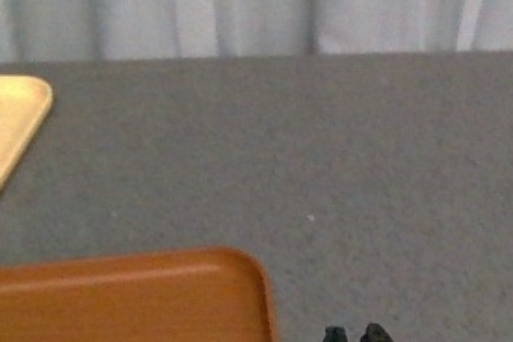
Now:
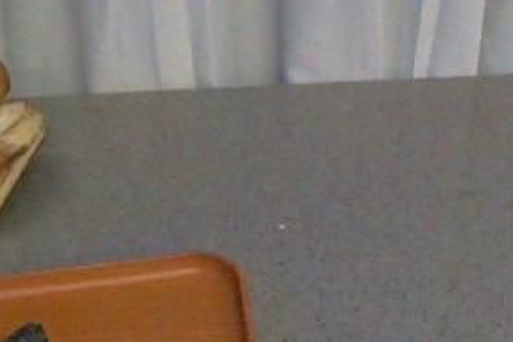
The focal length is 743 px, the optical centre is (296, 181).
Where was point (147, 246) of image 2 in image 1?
[162, 236]
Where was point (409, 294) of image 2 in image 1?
[454, 302]
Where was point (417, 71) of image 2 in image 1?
[461, 43]
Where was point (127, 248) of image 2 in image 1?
[140, 237]
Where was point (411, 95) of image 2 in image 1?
[454, 71]
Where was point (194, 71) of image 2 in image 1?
[217, 39]
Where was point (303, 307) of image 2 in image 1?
[335, 314]
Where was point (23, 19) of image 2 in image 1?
out of view
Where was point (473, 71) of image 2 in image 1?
out of view
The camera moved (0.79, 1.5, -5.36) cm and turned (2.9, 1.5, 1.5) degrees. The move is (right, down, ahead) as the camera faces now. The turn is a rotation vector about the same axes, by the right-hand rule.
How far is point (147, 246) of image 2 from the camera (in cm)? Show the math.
Match in image 1: (162, 236)
Lens distortion: small
Without the rotation = (162, 236) rotated by (-2.9, -1.5, -1.5) degrees = (143, 278)
Shift in y = 278 - 246 = 32 px
Pixels from centre = 278 - 181 = 97 px
Depth = (focal length * move down - pixels from centre * move ahead) / shift = (743 * 1.5 - 97 * (-5.36)) / 32 = (1114.5 - (-519.92)) / 32 = 1634.42 / 32 = 51.1 cm
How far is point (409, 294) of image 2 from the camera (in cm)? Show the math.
Match in image 1: (454, 302)
Lens distortion: small
Without the rotation = (454, 302) rotated by (-2.9, -1.5, -1.5) degrees = (439, 336)
Shift in y = 336 - 294 = 42 px
Pixels from centre = 336 - 181 = 155 px
Depth = (focal length * move down - pixels from centre * move ahead) / shift = (743 * 1.5 - 155 * (-5.36)) / 42 = (1114.5 - (-830.8)) / 42 = 1945.3 / 42 = 46.3 cm
